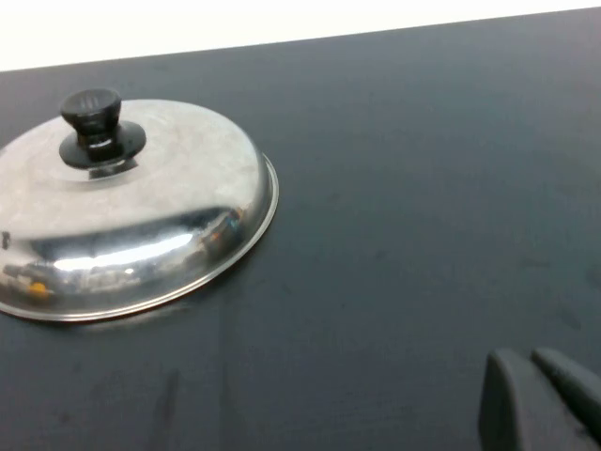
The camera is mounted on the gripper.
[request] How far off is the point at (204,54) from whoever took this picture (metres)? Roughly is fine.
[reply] Close to 0.57 m.
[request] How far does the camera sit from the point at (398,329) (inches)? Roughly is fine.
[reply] Depth: 12 in.
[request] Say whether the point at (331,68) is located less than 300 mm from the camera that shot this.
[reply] No
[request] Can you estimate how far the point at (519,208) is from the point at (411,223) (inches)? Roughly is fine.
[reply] Approximately 3 in.
